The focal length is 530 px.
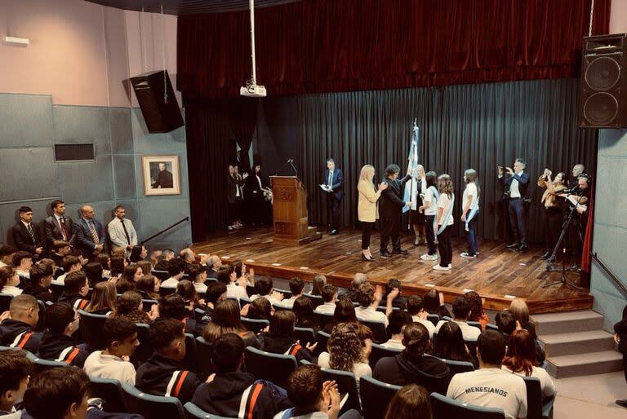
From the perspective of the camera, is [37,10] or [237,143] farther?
[237,143]

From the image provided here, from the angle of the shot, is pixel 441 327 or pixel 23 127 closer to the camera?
pixel 441 327

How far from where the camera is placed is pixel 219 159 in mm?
12117

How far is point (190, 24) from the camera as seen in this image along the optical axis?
392 inches

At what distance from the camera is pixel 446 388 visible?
3250 millimetres

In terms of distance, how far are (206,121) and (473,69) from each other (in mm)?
6192

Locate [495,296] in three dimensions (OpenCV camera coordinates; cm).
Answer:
(227, 109, 661)

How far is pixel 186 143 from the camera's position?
10.5m

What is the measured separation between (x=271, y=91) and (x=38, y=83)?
152 inches

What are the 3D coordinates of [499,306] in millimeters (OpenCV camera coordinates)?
(2308, 1202, 6559)

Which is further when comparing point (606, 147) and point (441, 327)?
point (606, 147)

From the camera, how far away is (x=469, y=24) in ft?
24.6

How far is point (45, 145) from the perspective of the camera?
878 centimetres

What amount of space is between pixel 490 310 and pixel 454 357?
128 inches

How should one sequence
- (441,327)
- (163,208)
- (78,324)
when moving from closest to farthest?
(441,327), (78,324), (163,208)

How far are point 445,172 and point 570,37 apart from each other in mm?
4524

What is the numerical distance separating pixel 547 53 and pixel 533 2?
2.35ft

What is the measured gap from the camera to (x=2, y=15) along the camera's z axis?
26.8ft

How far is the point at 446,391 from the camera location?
325 cm

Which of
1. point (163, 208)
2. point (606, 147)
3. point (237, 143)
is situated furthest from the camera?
point (237, 143)

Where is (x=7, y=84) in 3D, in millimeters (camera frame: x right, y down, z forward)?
(-4824, -1977, 8328)

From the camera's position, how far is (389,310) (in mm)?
5254

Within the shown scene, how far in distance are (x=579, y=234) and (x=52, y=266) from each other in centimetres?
700
